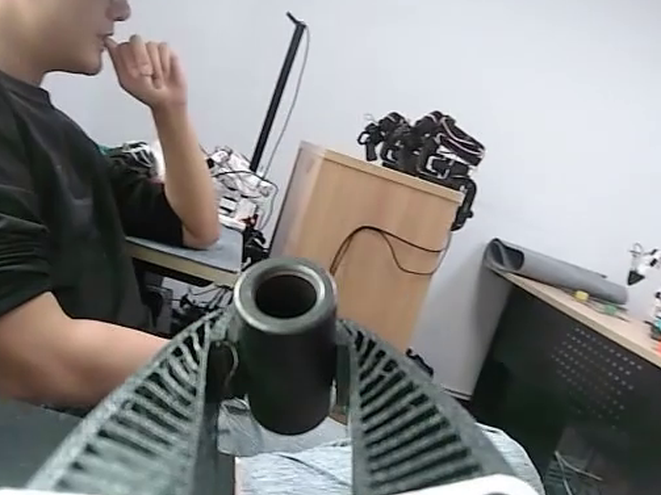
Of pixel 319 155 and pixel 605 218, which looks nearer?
pixel 319 155

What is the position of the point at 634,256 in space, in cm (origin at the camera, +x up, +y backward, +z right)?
(-3.4, -234.0, 115.7)

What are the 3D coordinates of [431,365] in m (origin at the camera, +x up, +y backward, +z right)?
(-0.468, -2.404, 0.400)

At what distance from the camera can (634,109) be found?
7.425 ft

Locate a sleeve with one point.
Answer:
[285, 376]

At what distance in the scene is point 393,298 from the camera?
4.355 feet

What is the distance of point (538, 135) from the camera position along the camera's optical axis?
88.03 inches

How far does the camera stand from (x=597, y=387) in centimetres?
184.6

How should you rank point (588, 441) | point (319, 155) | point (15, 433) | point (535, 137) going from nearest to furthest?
1. point (15, 433)
2. point (319, 155)
3. point (588, 441)
4. point (535, 137)

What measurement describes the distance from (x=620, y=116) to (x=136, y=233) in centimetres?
203.2

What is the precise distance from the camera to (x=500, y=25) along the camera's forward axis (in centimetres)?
212.1

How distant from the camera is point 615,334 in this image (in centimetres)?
169.8

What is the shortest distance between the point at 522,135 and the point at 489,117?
0.480 feet

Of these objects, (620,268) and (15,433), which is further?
(620,268)

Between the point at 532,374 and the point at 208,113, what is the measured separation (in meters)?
1.455

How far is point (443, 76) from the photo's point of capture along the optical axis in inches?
84.01

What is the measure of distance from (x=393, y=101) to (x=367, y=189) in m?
0.992

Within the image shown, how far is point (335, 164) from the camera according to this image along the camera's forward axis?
1.195 metres
